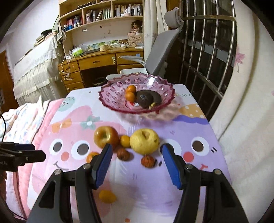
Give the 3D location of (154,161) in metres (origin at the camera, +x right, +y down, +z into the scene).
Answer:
(0.045, 0.109, 0.248)

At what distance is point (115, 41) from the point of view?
127.5 centimetres

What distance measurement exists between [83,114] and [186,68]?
0.74 m

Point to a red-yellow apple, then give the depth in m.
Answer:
(105, 136), 0.249 m

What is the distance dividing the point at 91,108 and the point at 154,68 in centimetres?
48.9

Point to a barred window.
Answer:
(208, 56)

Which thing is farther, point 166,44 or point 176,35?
point 166,44

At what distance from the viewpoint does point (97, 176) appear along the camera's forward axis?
0.222 ft

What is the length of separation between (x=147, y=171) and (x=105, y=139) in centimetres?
12.9

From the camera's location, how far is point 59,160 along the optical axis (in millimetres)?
239

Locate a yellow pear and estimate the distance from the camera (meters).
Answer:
(144,140), 0.228 meters

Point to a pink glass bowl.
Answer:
(109, 96)

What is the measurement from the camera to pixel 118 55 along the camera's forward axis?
1012mm

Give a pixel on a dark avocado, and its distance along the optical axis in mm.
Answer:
(145, 99), 352 mm

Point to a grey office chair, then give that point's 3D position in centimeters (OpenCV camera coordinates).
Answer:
(162, 51), at (14.9, -39.1, 51.7)

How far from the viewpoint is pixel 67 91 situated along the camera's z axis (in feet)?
4.38

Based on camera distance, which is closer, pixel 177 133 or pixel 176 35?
pixel 177 133

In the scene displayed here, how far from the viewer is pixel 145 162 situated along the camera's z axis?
22.6cm

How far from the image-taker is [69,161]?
0.795ft

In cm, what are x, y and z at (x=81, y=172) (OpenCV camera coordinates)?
(-4.4, 4.2, 6.6)

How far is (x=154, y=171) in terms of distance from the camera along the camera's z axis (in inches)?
9.01

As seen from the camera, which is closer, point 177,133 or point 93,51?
point 177,133

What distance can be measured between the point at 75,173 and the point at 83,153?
23.3cm
